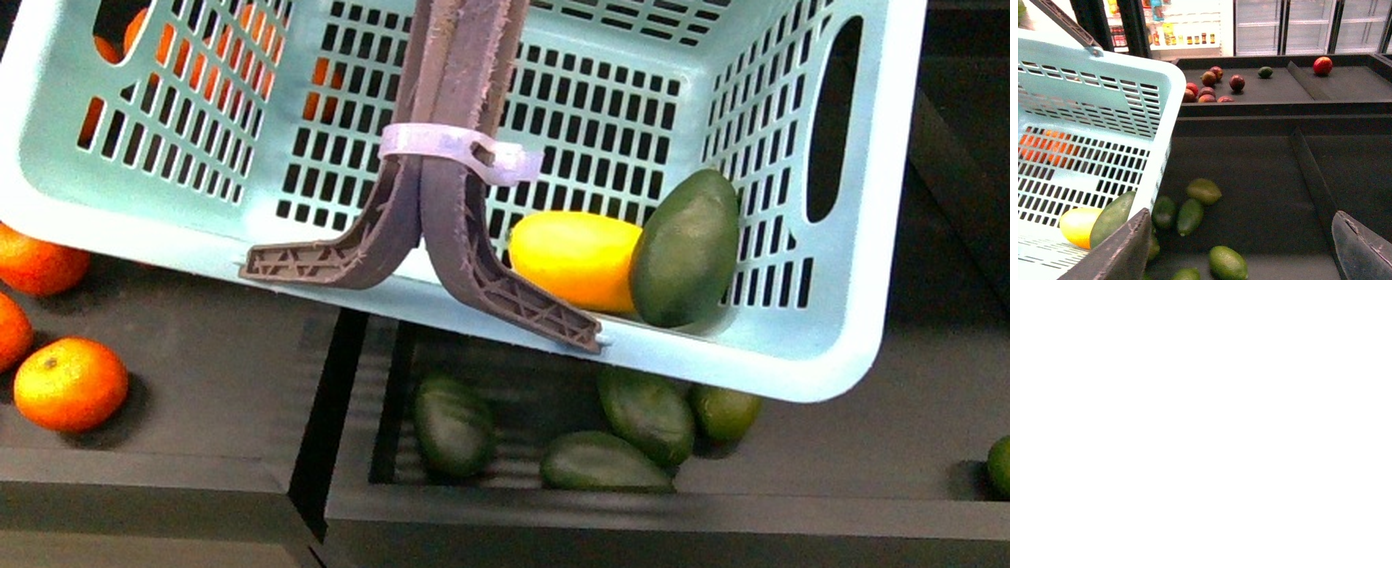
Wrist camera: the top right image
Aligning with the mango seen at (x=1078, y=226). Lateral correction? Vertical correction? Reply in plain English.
The move is 22.6 centimeters left and 21.9 centimeters down.
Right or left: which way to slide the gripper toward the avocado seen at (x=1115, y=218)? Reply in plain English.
Left, no doubt.
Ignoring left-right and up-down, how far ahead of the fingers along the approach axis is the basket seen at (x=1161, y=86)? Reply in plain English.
28.6 centimeters forward.
